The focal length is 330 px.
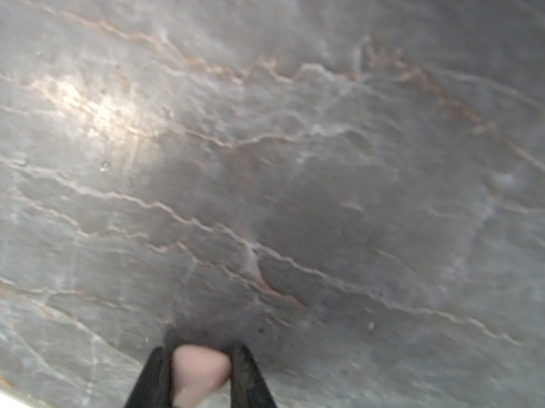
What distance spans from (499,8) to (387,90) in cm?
2.0

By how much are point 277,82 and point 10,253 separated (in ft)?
0.264

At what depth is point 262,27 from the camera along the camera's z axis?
6.1cm

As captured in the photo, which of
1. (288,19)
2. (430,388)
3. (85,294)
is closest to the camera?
(288,19)

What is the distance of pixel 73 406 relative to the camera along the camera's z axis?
0.350ft

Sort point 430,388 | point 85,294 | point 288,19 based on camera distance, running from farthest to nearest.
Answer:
point 430,388, point 85,294, point 288,19

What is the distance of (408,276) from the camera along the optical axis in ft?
0.293

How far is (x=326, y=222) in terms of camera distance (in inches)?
3.19

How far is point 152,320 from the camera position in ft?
0.300

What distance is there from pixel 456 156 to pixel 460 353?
0.052 metres

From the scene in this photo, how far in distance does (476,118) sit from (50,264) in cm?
10.2

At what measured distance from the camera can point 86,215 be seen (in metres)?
0.075

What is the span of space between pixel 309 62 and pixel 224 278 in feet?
0.170

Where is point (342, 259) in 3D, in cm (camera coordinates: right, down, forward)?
(1.5, 1.2, 8.6)

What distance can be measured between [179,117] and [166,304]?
49mm

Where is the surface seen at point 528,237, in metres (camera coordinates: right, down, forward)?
(0.053, 0.006, 0.086)

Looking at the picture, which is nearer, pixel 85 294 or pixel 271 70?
pixel 271 70

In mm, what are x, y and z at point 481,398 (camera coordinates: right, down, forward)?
(53, 48, 109)

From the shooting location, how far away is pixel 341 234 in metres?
0.083

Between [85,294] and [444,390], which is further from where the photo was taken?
[444,390]

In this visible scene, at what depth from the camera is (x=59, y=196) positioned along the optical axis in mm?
73

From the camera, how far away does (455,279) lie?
0.296ft

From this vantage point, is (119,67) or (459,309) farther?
(459,309)
